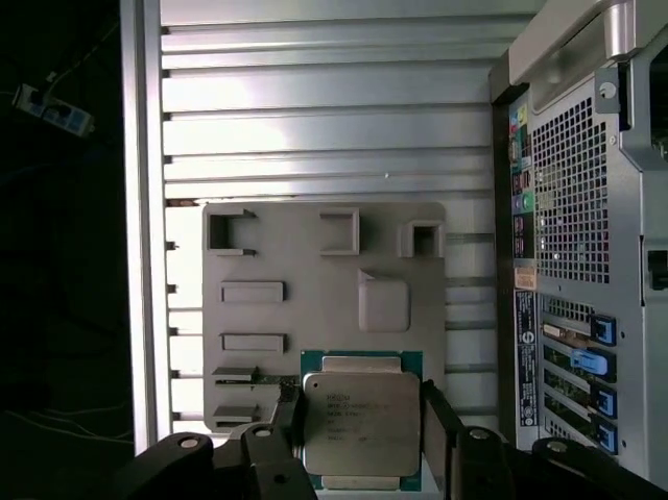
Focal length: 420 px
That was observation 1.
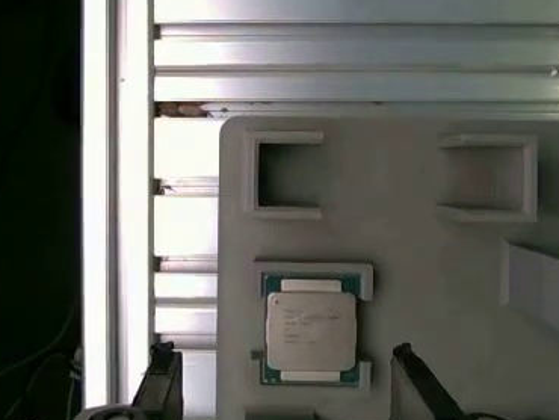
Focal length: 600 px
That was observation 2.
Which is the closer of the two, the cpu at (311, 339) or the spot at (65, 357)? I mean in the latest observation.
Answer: The cpu at (311, 339)
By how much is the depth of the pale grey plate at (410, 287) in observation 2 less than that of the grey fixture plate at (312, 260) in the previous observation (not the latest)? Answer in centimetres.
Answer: 6.3 cm
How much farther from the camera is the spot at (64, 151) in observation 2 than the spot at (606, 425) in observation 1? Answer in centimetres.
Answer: 87.3 cm
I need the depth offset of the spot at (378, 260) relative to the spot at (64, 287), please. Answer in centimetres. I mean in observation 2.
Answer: About -82.9 cm
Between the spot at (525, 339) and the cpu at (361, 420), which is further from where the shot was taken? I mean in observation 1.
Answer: The spot at (525, 339)
